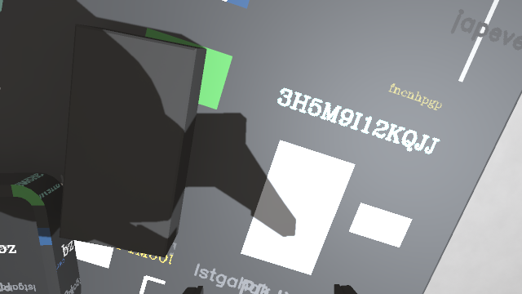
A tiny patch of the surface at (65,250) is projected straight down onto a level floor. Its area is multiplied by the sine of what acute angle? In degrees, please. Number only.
0
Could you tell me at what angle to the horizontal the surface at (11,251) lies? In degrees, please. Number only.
0
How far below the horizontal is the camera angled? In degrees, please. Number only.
76
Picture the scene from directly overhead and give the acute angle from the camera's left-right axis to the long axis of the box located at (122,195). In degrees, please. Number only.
79
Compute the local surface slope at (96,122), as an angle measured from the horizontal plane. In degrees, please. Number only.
0
